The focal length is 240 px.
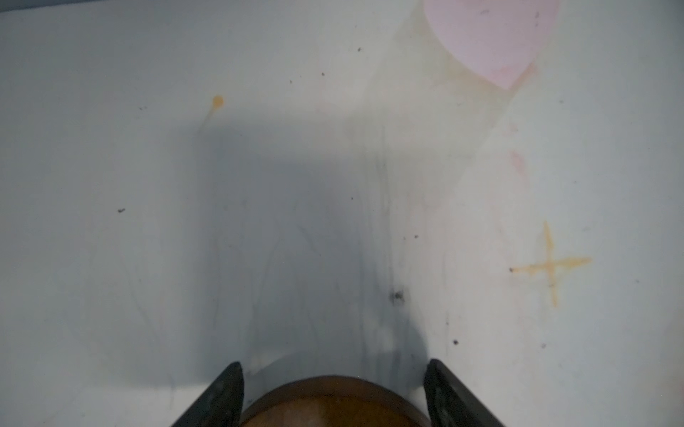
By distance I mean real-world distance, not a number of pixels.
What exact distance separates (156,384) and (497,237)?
0.154 m

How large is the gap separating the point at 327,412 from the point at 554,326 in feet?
0.310

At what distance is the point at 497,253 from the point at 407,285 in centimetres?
3.7

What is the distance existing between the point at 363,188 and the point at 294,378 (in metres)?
0.079

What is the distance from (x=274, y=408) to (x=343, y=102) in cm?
11.6

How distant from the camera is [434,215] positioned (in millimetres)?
97

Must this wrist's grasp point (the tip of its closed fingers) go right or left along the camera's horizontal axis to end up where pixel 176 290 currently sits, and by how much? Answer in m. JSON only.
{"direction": "left", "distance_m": 0.066}

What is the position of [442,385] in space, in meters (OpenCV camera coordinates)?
(0.036, 0.048, 0.080)

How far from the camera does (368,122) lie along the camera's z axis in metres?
0.097

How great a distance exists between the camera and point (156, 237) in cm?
10.3

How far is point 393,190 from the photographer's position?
9.7cm

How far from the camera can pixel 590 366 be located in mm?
94

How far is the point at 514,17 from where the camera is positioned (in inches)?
3.70

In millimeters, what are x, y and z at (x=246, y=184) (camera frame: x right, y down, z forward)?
(-37, -19, 101)

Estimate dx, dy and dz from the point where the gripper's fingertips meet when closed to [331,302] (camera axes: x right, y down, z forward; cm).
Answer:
(0.0, -2.4, 0.5)

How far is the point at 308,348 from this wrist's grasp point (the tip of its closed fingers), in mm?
12

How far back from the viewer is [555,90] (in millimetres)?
93

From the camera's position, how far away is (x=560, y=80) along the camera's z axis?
3.67 inches

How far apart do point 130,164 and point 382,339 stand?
0.127 meters

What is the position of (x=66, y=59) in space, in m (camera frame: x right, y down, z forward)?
(-0.116, -0.071, 0.105)

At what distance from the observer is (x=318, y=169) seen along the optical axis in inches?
3.89

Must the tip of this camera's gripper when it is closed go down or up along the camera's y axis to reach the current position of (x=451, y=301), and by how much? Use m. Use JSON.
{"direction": "up", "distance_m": 0.025}
